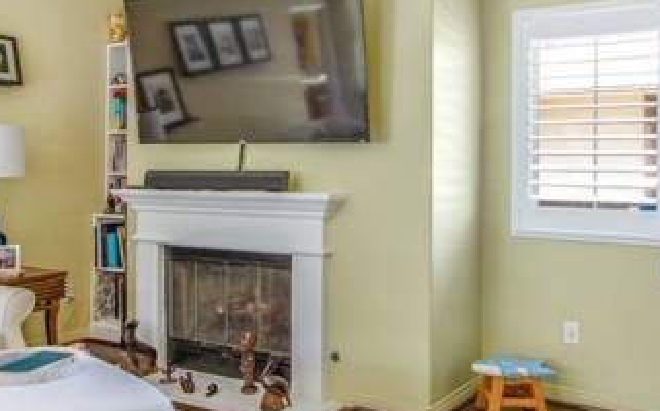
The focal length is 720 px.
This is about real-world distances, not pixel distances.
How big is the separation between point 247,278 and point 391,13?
1643 millimetres

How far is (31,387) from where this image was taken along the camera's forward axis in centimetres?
248

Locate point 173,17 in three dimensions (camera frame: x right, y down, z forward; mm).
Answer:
(-880, -1065, 3955)

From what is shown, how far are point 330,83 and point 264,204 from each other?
746 mm

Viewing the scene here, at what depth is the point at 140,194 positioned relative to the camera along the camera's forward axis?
13.9 feet

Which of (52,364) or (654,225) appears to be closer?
(52,364)

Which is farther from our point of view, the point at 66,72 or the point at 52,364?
the point at 66,72

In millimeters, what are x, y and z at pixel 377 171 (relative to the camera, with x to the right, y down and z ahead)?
(232, -180, 3583)

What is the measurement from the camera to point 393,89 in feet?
11.5

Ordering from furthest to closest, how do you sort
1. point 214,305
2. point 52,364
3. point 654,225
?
1. point 214,305
2. point 654,225
3. point 52,364

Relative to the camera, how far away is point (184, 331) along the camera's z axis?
4.26 meters

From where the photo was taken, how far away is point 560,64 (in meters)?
3.67

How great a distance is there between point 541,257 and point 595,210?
368 mm

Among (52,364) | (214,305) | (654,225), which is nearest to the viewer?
(52,364)

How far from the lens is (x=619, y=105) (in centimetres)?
352

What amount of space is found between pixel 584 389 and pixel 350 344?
1.19 m

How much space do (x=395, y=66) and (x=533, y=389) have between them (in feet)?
5.43

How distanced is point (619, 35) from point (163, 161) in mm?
2652

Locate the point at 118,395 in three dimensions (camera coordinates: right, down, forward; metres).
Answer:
(-0.71, 0.63, 2.47)

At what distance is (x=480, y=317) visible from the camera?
3.97 metres

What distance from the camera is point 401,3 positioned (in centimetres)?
343

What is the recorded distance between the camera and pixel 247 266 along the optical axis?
402cm

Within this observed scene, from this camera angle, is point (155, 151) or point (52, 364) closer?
point (52, 364)
